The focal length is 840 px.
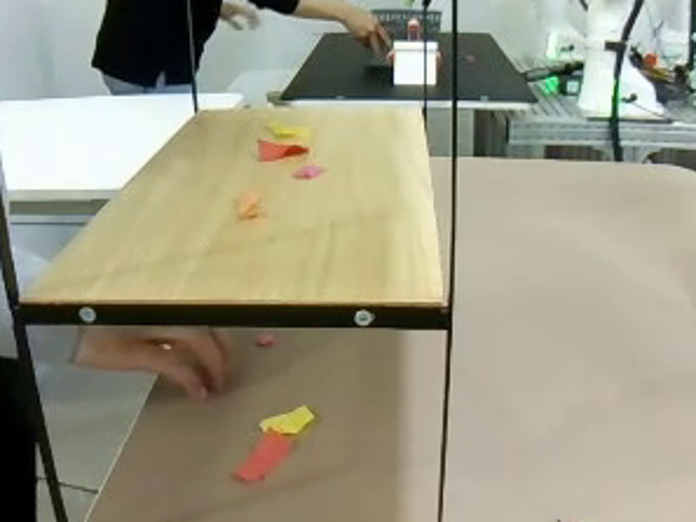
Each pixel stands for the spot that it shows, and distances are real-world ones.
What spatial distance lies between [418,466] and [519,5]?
9.941 feet

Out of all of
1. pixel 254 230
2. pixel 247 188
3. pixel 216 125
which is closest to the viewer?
pixel 254 230

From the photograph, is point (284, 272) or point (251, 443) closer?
point (284, 272)

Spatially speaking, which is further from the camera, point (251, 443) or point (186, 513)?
point (251, 443)

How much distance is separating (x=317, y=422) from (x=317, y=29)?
3.013 m

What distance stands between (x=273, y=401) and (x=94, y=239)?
20.4 cm

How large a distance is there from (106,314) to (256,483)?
17.8 centimetres

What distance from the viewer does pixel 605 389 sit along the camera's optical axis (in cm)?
59.5

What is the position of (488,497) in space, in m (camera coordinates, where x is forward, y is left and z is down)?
(0.487, -0.086, 0.140)

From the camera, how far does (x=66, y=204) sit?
40.68 inches

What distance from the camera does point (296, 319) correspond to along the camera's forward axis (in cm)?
37.2

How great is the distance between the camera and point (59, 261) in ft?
1.364

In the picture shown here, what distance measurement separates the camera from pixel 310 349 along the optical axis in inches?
25.86

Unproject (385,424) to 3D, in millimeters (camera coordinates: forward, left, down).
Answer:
(559, -26, 109)

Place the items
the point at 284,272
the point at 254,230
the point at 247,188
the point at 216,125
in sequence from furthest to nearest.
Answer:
1. the point at 216,125
2. the point at 247,188
3. the point at 254,230
4. the point at 284,272

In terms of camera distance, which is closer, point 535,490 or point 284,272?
point 284,272

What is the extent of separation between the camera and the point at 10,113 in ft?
5.026

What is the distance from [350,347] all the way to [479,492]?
0.657 feet

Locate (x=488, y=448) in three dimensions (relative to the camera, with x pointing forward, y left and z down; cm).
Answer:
(53.3, -9.2, 12.0)

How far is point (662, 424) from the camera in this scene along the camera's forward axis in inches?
21.83

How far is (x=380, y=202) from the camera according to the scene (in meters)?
0.486

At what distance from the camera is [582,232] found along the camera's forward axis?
2.920 ft

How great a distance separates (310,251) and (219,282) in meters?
0.055
